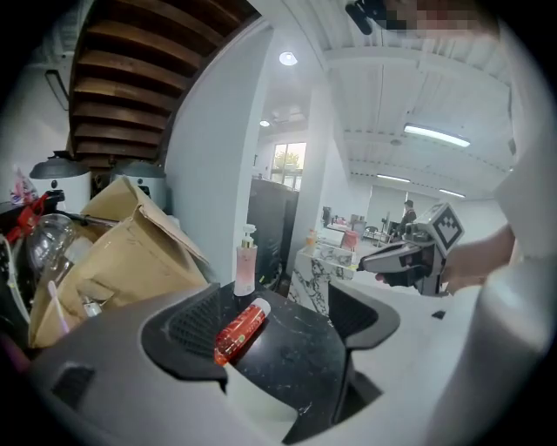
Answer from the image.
From the camera, how far is the point at <237, 287>? Reply in plain English.
About 425mm.
Where in the image do you see a red bottle, and how far from the camera (in millimeters)? (Use "skip" if it's out of view.)
<240, 331>, 243mm
How far does the point at <180, 125> lie from the point of view of this shot? Reply in plain English.
1238mm from the camera.
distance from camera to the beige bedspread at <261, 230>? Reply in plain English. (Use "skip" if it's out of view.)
skip
